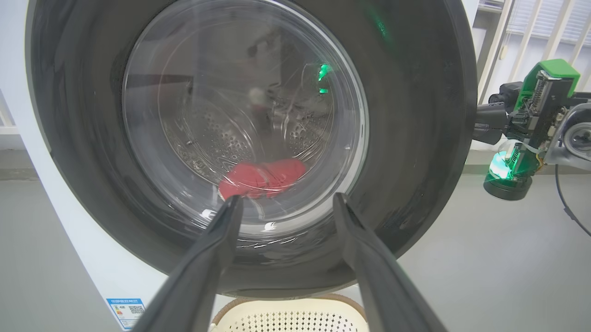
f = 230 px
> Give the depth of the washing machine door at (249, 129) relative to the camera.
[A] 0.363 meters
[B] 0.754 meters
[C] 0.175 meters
A
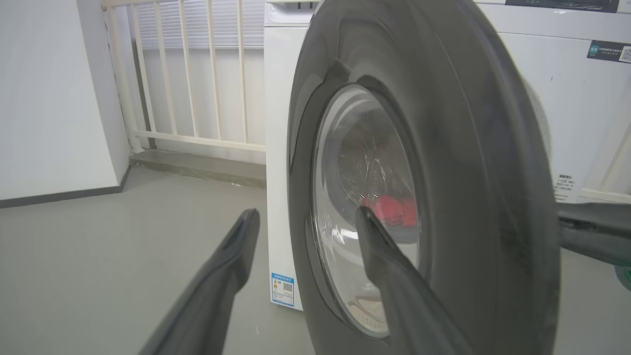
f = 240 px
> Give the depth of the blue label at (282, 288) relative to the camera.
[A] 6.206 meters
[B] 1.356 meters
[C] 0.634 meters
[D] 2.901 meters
C
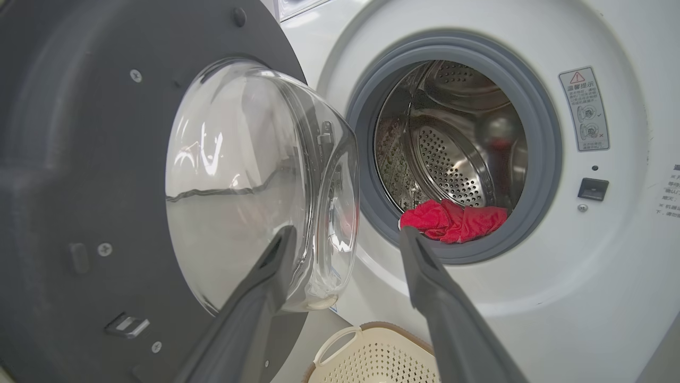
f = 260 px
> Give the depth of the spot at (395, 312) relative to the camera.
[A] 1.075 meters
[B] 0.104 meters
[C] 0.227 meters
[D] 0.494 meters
D
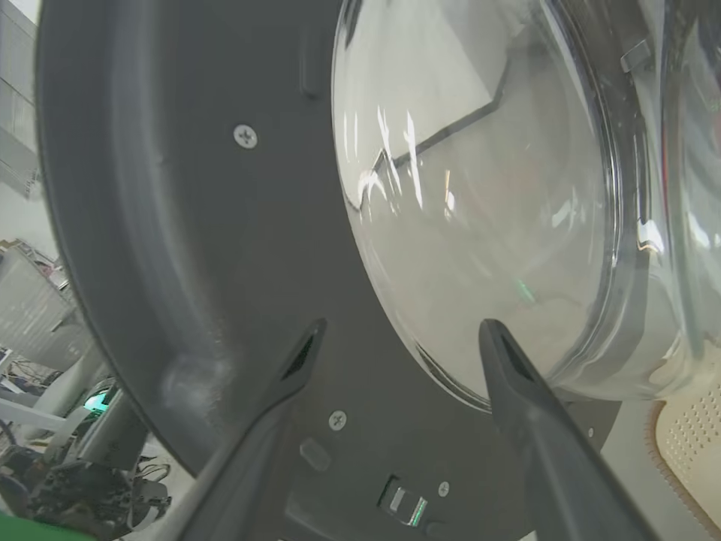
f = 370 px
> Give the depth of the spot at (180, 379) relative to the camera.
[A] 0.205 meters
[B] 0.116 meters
B
